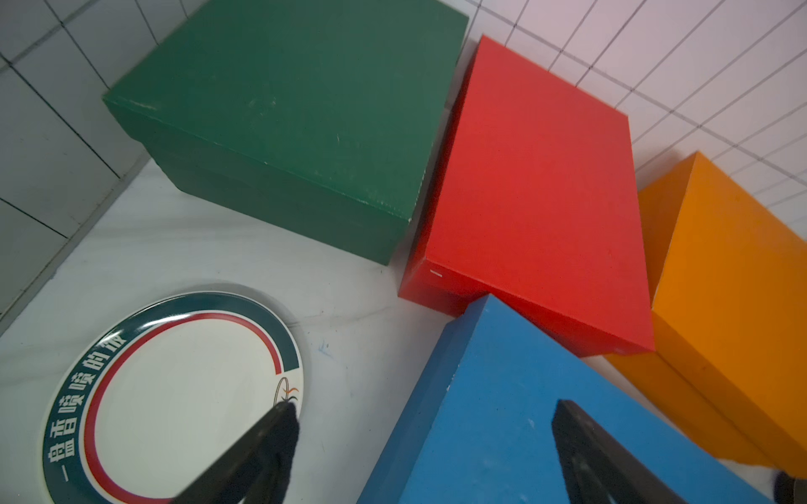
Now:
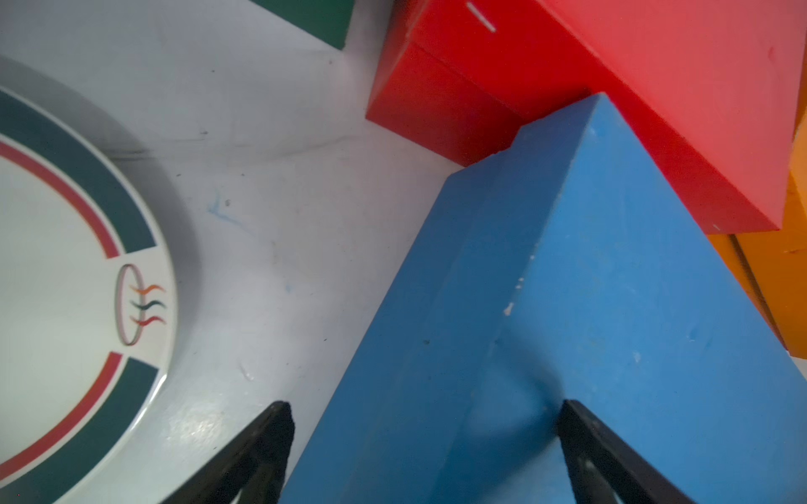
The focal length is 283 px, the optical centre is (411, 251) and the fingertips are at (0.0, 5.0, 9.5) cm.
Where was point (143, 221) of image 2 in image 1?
[295, 355]
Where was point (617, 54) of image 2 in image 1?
[495, 278]
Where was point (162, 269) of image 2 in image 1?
[300, 379]
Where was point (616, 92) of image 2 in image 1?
[498, 293]
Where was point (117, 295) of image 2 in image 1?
[276, 393]
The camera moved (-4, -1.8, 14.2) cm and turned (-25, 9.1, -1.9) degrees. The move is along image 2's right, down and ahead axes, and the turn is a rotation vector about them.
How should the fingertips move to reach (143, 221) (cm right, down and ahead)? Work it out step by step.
In image 1: (295, 355)
Lens distortion: small
Corrected for the turn = (295, 355) rotated by (25, -9.1, 1.9) degrees = (245, 225)
Disparity in x = 245 − 143 = 102 px
Pixels from centre = 245 − 411 = -166 px
Depth = (focal length × move right − pixels from centre × move ahead) / disparity = (283 × (-4) − (-166) × 14.2) / 102 = (-1132 − (-2357.2)) / 102 = 1225.2 / 102 = 12.0 cm
Right of the camera = (x − centre x) × depth / focal length = (143 − 411) × 12.0 / 283 = -11.4 cm
Down from the camera = (y − centre y) × depth / focal length = (221 − 251) × 12.0 / 283 = -1.3 cm
Offset = (right, down, depth) − fingertips = (-11.4, -1.3, 12.0) − (0.0, 5.0, 9.5) = (-11.4, -6.3, 2.5) cm
Between the fingers? no
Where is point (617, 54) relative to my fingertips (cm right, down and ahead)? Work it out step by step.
In image 1: (495, 278)
Lens distortion: small
Corrected for the turn = (495, 278) rotated by (25, -9.1, 1.9) degrees = (452, 154)
Disparity in x = 452 − 617 = -165 px
Pixels from centre = 452 − 411 = 41 px
Depth = (focal length × move right − pixels from centre × move ahead) / disparity = (283 × (-4) − 41 × 14.2) / (-165) = (-1132 − 582.2) / (-165) = -1714.2 / (-165) = 10.4 cm
Right of the camera ≈ 7.6 cm
Down from the camera ≈ -6.8 cm
Offset = (right, down, depth) − fingertips = (7.6, -6.8, 10.4) − (0.0, 5.0, 9.5) = (7.6, -11.8, 0.9) cm
Between the fingers? no
